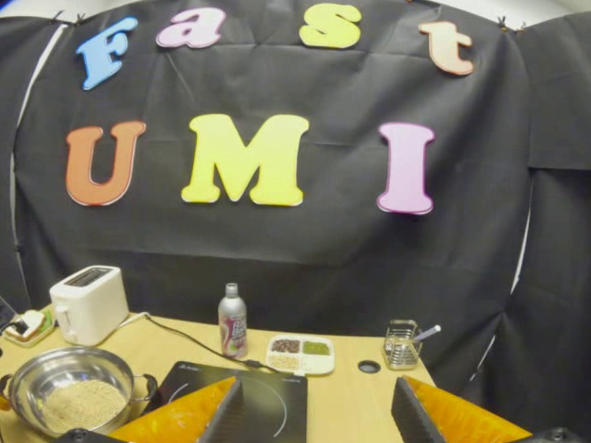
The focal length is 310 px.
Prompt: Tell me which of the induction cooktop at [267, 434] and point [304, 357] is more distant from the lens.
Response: point [304, 357]

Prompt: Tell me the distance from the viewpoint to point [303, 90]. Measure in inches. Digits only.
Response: 31.8

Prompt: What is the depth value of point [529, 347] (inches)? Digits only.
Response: 25.1

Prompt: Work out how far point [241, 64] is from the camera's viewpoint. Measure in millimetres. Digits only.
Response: 813

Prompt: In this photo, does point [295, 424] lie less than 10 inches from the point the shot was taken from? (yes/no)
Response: No.

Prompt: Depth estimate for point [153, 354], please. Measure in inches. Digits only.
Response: 23.5

